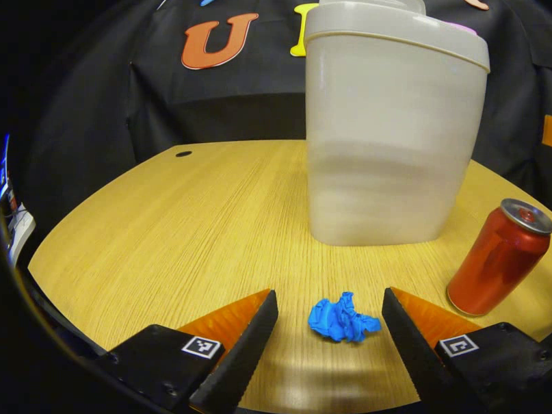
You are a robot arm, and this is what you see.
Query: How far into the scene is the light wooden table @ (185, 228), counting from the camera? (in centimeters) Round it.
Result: Approximately 27 cm.
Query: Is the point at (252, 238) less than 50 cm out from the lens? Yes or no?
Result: yes
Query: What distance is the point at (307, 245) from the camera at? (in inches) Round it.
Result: Looks like 9 in.
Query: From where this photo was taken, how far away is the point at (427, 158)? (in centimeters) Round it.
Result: About 14 cm.
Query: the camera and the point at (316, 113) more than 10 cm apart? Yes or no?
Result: yes
